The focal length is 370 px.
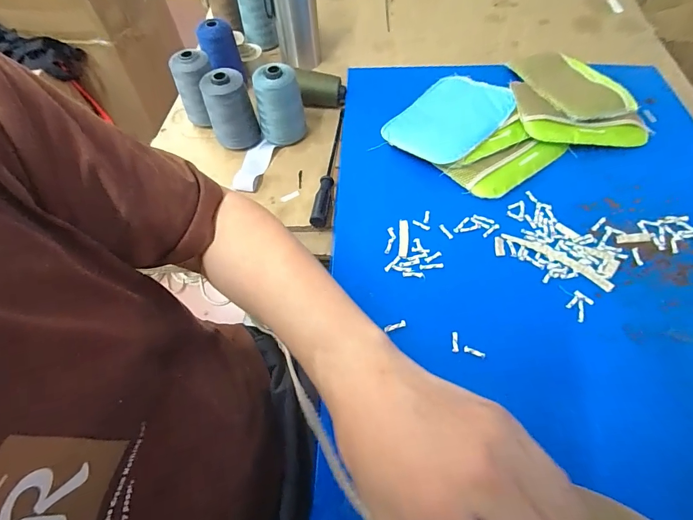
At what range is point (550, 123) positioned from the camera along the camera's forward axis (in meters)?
0.551

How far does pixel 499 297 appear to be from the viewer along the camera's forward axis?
1.444 ft

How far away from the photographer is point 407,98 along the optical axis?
630 millimetres

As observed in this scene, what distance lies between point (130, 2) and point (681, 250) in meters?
1.650

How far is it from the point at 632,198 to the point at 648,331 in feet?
0.654

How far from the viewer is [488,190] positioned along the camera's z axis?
1.697ft

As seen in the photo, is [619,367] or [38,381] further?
[619,367]

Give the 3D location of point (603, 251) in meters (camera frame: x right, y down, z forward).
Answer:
(0.324, -0.010, 0.462)

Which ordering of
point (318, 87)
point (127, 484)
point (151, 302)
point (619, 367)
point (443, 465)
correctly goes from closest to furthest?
point (443, 465), point (127, 484), point (151, 302), point (619, 367), point (318, 87)

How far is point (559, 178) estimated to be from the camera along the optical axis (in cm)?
53.0

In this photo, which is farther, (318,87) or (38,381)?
(318,87)

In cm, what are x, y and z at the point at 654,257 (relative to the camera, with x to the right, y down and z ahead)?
(38.1, -0.3, 45.3)

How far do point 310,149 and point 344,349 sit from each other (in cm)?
47.4

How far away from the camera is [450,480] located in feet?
0.504

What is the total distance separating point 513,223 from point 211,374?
0.413 metres

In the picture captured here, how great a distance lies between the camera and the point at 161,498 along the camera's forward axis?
10.67 inches

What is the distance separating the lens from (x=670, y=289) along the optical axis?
0.430 metres

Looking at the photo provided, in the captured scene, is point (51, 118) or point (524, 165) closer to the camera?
point (51, 118)

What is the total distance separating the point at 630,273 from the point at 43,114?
1.886ft

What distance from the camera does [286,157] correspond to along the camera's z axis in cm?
61.5

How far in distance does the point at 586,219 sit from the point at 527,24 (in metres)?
0.544

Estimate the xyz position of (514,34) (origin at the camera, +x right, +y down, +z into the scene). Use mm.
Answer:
(355, -475, 772)

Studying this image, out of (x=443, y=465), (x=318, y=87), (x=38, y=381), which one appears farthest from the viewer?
(x=318, y=87)
